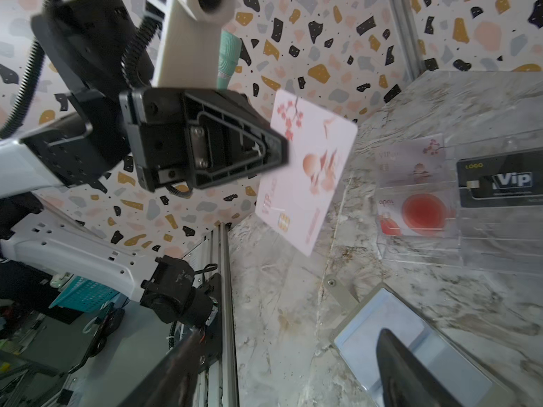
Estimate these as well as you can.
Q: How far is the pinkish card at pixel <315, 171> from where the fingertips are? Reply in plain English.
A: Distance from the claw tips to the pinkish card at pixel <315, 171> is estimated at 8.3 cm.
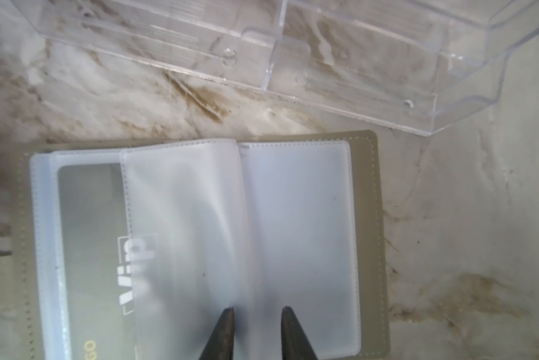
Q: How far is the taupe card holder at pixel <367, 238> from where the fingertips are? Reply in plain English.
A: Distance from the claw tips to the taupe card holder at pixel <367, 238> is estimated at 6.8 cm.
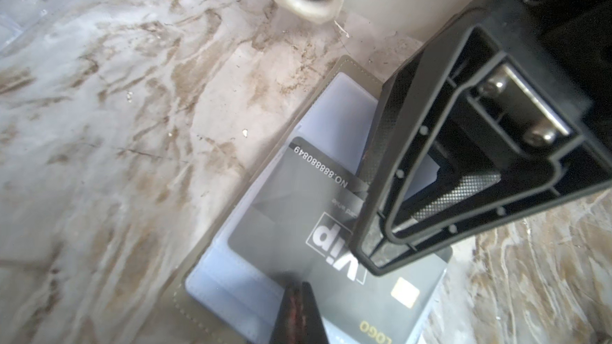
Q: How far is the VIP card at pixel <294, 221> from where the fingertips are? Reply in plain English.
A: Distance from the claw tips to the VIP card at pixel <294, 221> is estimated at 2.8 cm.
